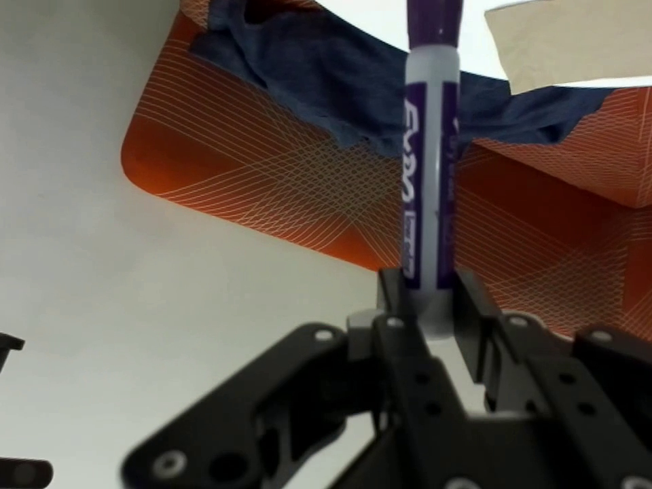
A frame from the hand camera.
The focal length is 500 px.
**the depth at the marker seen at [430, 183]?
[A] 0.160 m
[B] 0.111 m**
A

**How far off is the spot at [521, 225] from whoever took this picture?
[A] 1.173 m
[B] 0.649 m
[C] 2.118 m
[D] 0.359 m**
A

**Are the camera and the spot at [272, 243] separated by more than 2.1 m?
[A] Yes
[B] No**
B

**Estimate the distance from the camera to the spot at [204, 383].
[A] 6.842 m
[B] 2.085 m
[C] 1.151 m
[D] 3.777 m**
C

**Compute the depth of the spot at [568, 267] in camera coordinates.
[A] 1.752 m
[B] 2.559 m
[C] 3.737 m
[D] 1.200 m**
D

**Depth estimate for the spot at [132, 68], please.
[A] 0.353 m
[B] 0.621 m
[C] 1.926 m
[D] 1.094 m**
D

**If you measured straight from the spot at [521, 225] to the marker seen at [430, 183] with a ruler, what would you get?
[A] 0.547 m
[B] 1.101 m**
B

